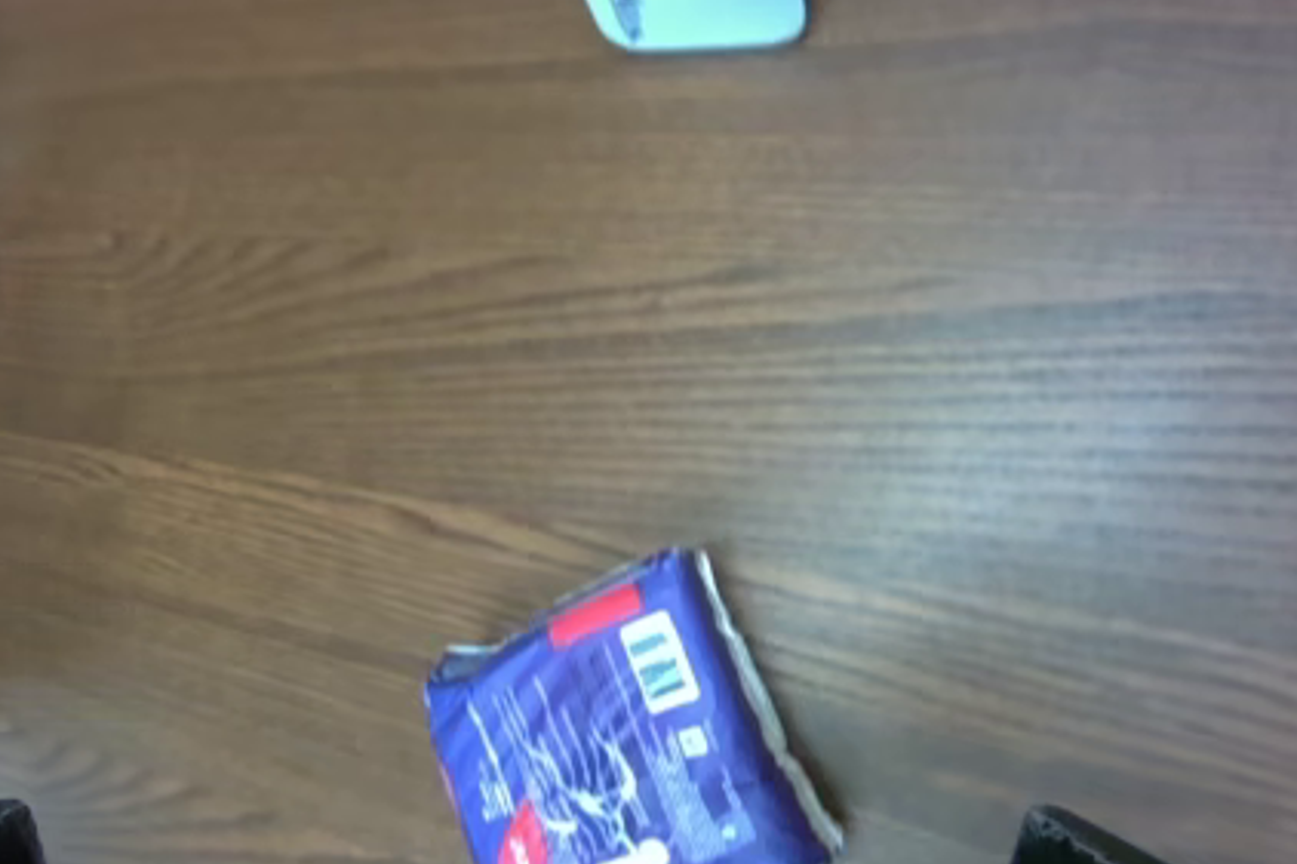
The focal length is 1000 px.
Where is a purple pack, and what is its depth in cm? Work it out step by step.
Location: (646, 825)
Opposite edges: (468, 835), (772, 709)
Apparent size = sqrt((772 - 468)^2 + (835 - 709)^2) = 329 px
Actual size ≈ 12.5 cm
Depth = focal length * actual size / apparent size = 1000 * 12.5 / 329 = 38.0 cm
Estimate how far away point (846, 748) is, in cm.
38.4
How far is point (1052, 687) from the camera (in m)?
0.36
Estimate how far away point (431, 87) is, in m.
0.49
